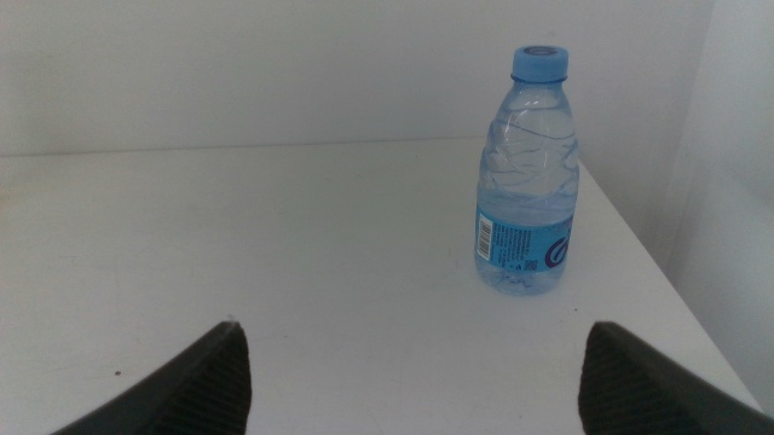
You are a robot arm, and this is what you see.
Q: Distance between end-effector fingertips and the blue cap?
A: Estimated at 24.1 centimetres.
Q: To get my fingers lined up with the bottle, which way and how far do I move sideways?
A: Best guess: 8.2 centimetres right.
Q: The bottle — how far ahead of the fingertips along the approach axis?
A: 23.3 centimetres in the pointing direction.
